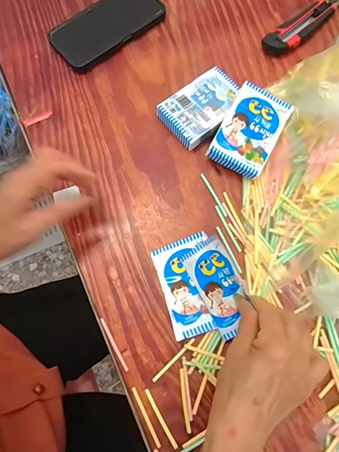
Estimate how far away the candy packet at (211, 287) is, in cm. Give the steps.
Opposite edges: (192, 248), (237, 333)
Physical size: about 10.5 cm
Apparent size = sqrt((237 - 192)^2 + (333 - 248)^2) = 96 px
Focal length: about 330 px
Depth = focal length * physical size / apparent size = 330 * 10.5 / 96 = 36.1 cm
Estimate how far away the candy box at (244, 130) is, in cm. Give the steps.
Opposite edges: (269, 92), (229, 169)
Physical size: about 10.9 cm
Apparent size = sqrt((269 - 229)^2 + (169 - 92)^2) = 87 px
Depth = focal length * physical size / apparent size = 330 * 10.9 / 87 = 41.3 cm
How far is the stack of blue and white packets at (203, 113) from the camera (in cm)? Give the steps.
Opposite edges: (170, 132), (236, 83)
Physical size: about 10.9 cm
Apparent size = sqrt((236 - 170)^2 + (132 - 83)^2) = 82 px
Depth = focal length * physical size / apparent size = 330 * 10.9 / 82 = 43.9 cm
